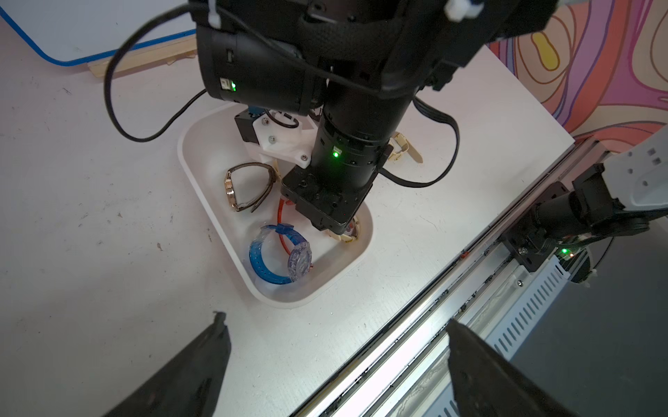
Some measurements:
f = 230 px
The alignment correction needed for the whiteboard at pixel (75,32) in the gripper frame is 12.4 inches left and 5.3 inches up.
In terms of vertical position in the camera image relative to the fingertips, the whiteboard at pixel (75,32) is further up.
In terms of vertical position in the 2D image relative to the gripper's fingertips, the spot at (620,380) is further down.
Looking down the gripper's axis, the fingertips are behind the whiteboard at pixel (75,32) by 11.0 inches.
